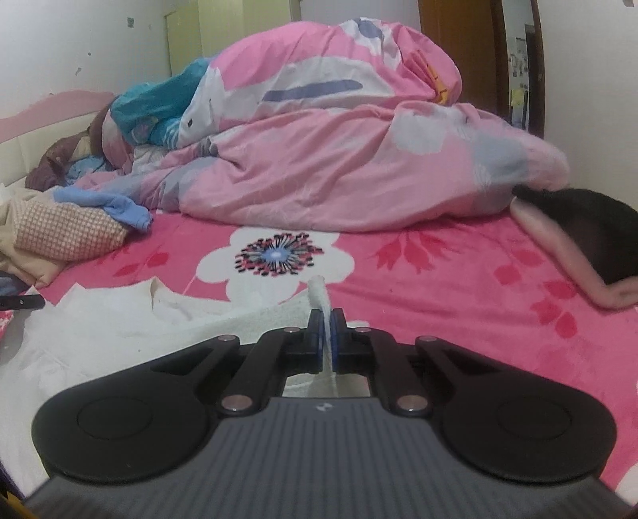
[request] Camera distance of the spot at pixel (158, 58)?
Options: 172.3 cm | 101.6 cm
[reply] 172.3 cm
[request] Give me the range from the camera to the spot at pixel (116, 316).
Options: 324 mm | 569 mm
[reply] 324 mm
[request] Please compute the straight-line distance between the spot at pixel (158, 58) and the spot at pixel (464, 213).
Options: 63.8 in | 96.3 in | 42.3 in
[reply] 96.3 in
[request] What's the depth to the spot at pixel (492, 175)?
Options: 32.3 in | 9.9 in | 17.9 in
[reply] 17.9 in
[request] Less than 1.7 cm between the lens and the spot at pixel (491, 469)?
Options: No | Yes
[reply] No
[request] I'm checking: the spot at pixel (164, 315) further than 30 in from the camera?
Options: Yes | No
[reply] No
